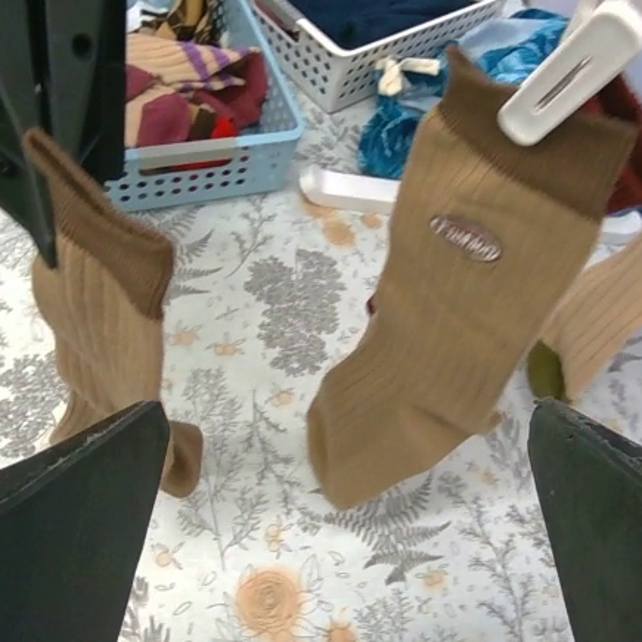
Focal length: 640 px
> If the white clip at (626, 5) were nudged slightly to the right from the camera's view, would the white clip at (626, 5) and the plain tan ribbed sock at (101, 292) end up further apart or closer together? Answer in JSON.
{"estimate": "further apart"}
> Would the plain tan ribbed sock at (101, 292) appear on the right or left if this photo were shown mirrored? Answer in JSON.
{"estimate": "right"}
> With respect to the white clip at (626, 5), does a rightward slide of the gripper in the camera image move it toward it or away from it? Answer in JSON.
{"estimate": "toward it"}
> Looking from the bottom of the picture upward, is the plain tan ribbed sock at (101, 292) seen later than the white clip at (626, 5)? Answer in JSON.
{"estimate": "no"}
